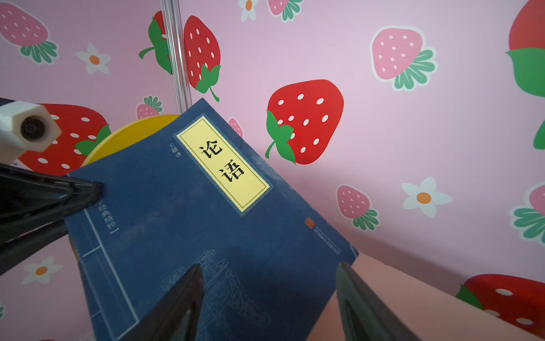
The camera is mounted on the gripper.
xyz of the navy book relative to the camera, in centimetres, axes x right, y down, z forward.
Answer: (-5.4, 2.5, 14.2)
Tell me the x, y and z of the yellow label as seen from the camera, in centimetres, with x right, y down, z forward.
Answer: (-3.6, 0.0, 16.1)
